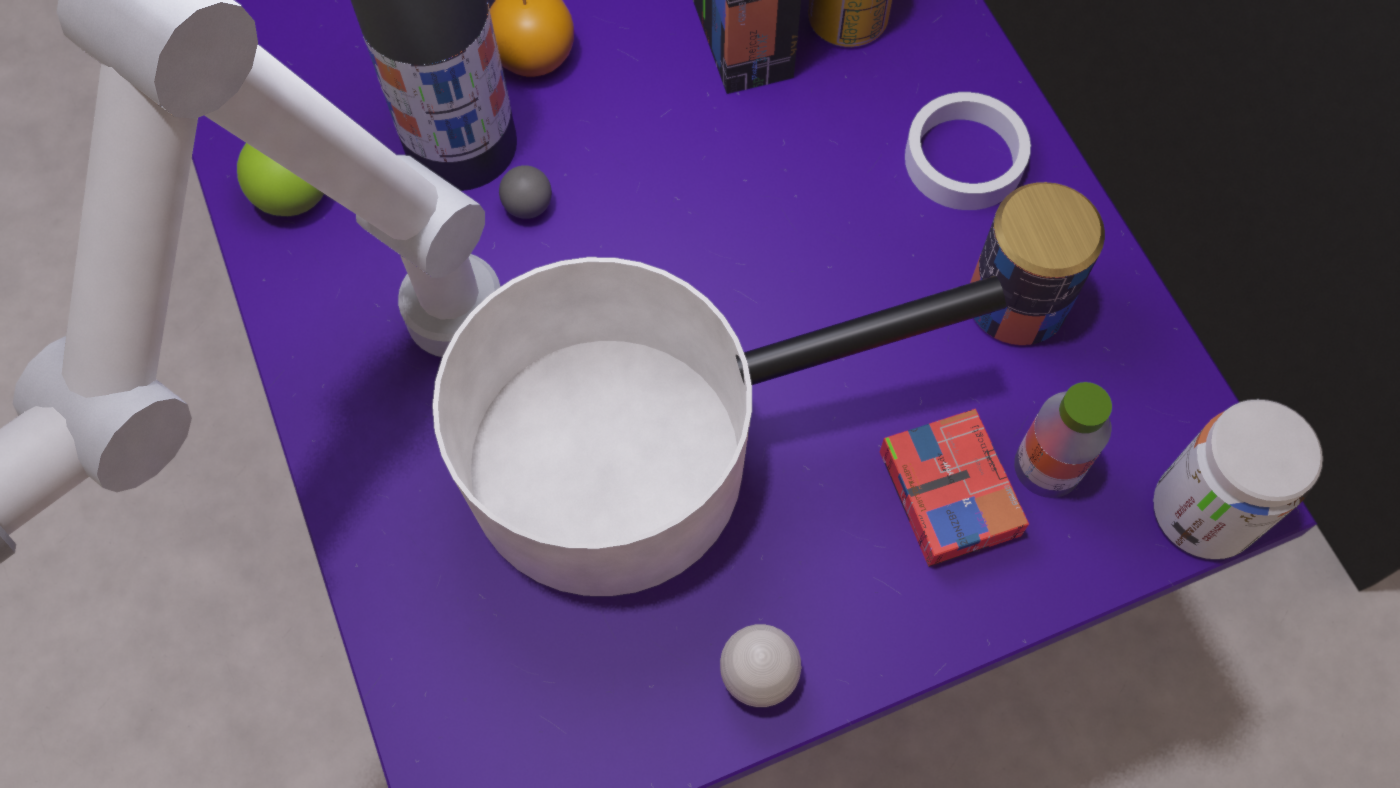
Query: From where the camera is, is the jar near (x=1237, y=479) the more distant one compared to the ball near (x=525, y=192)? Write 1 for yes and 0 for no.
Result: 0
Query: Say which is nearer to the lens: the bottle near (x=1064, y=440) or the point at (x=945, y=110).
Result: The bottle near (x=1064, y=440)
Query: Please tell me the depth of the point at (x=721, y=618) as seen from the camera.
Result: 90.5 cm
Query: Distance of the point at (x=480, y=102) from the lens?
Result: 96.3 cm
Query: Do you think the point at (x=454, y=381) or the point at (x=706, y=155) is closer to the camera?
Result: The point at (x=454, y=381)
